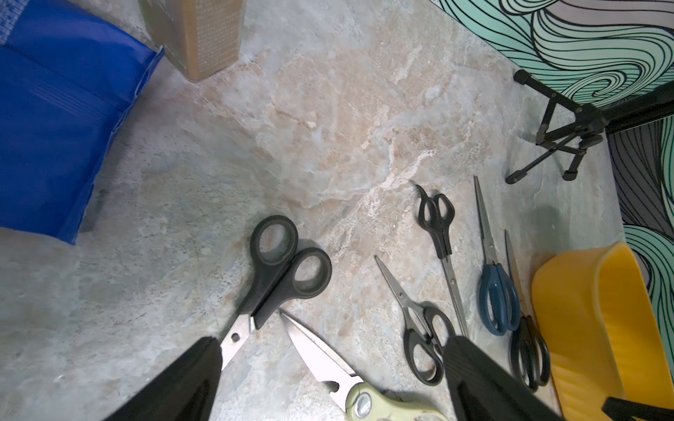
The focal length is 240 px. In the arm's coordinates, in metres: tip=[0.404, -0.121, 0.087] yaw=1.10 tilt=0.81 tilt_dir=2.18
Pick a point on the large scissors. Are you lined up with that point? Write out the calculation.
Large scissors: at (277, 287)
Spot straight below the gripper: (283, 317)
Gap right in the image ~ -0.007 m
Gap up in the image ~ 0.020 m
Image right, in the arm's axes = (cos(yaw), sin(yaw)) = (cos(1.10), sin(1.10)) = (0.454, 0.891)
Image up, in the arm's axes = (-sin(yaw), cos(yaw)) = (-0.891, 0.454)
Move = gap right * image right + gap up * image up = -0.007 * (0.454, 0.891) + 0.020 * (-0.891, 0.454) = (-0.021, 0.003) m
Target = tip + move = (0.404, -0.121) + (-0.021, 0.003) = (0.383, -0.118) m
Length of the move = sqrt((-0.021)**2 + 0.003**2) = 0.021 m
Lined up (within 0.02 m)? 0.021 >= 0.02, so no
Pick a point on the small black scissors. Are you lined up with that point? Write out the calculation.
Small black scissors: at (427, 339)
Spot straight below the gripper: (283, 317)
Gap right in the image ~ 0.135 m
Gap up in the image ~ -0.029 m
Image right, in the arm's axes = (cos(yaw), sin(yaw)) = (cos(1.10), sin(1.10)) = (0.454, 0.891)
Image up, in the arm's axes = (-sin(yaw), cos(yaw)) = (-0.891, 0.454)
Move = gap right * image right + gap up * image up = 0.135 * (0.454, 0.891) + (-0.029) * (-0.891, 0.454) = (0.087, 0.107) m
Target = tip + move = (0.404, -0.121) + (0.087, 0.107) = (0.491, -0.014) m
Length of the move = sqrt(0.087**2 + 0.107**2) = 0.138 m
Lined up (within 0.02 m)? 0.138 >= 0.02, so no
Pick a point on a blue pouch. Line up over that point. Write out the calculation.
Blue pouch: at (76, 71)
Spot straight below the gripper: (283, 317)
Gap right in the image ~ -0.116 m
Gap up in the image ~ 0.120 m
Image right, in the arm's axes = (cos(yaw), sin(yaw)) = (cos(1.10), sin(1.10)) = (0.454, 0.891)
Image up, in the arm's axes = (-sin(yaw), cos(yaw)) = (-0.891, 0.454)
Move = gap right * image right + gap up * image up = -0.116 * (0.454, 0.891) + 0.120 * (-0.891, 0.454) = (-0.160, -0.049) m
Target = tip + move = (0.404, -0.121) + (-0.160, -0.049) = (0.244, -0.170) m
Length of the move = sqrt((-0.160)**2 + (-0.049)**2) = 0.167 m
Already lined up (within 0.02 m)? 0.167 >= 0.02, so no
